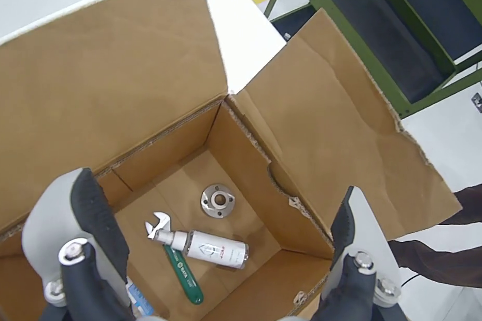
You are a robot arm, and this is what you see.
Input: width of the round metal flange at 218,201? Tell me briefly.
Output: The width across the round metal flange at 218,201 works out to 47 mm.
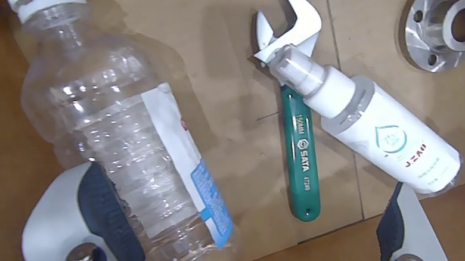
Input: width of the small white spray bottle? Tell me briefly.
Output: The width across the small white spray bottle works out to 36 mm.
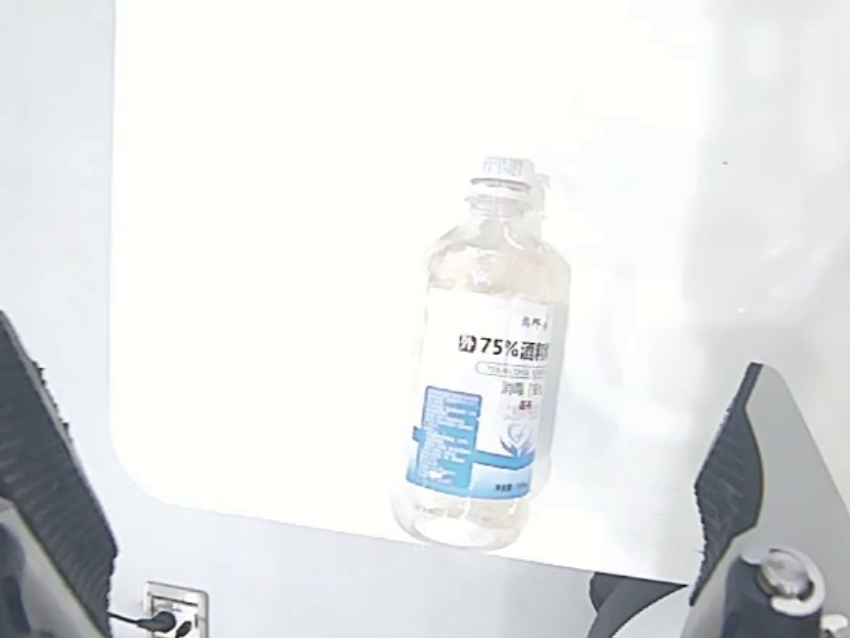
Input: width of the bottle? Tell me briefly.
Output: The width across the bottle works out to 67 mm.
